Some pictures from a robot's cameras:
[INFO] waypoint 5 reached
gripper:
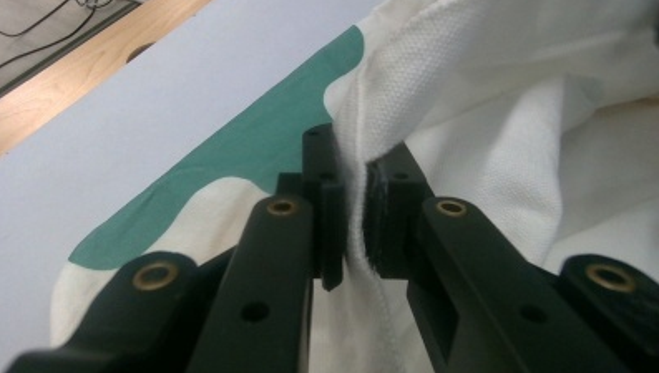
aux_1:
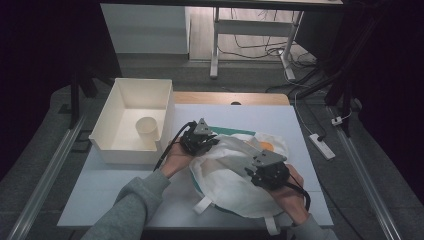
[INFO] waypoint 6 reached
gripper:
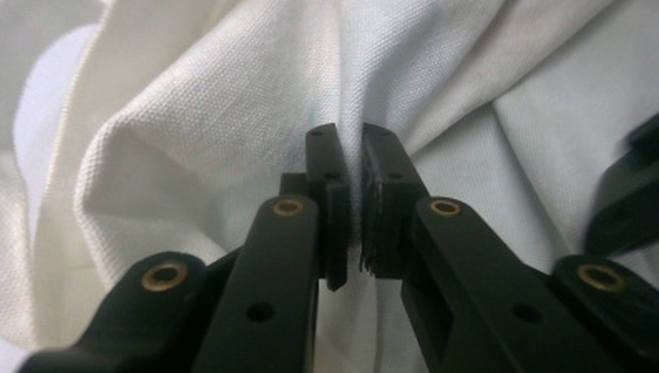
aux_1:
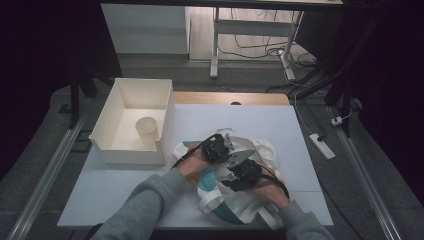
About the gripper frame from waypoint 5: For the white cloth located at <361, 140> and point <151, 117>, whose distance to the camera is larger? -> Point <151, 117>
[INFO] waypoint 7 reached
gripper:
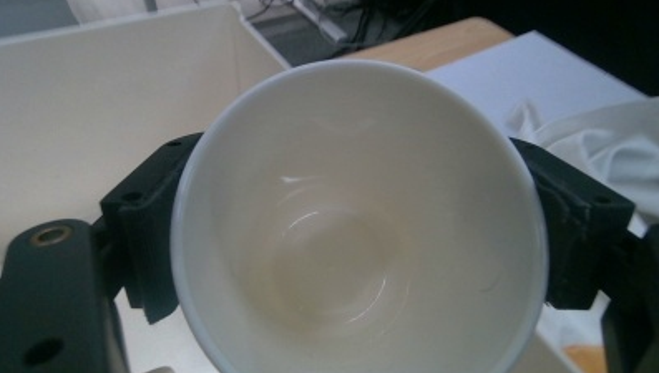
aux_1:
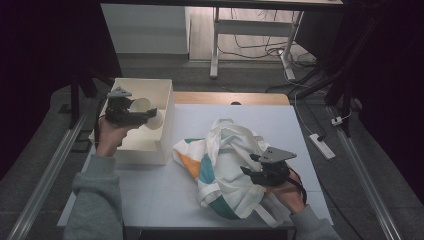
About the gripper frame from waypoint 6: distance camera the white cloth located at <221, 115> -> 93 millimeters
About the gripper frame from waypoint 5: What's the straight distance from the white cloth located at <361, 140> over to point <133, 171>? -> 208 millimeters
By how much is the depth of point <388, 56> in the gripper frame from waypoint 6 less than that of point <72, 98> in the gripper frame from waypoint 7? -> 125 millimeters
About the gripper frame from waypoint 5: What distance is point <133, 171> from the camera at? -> 250 millimeters
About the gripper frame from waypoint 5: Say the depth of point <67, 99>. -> 323 millimeters
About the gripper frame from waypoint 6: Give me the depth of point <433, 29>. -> 100 millimeters
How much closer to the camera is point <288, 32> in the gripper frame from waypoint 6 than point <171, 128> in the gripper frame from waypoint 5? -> 167 millimeters
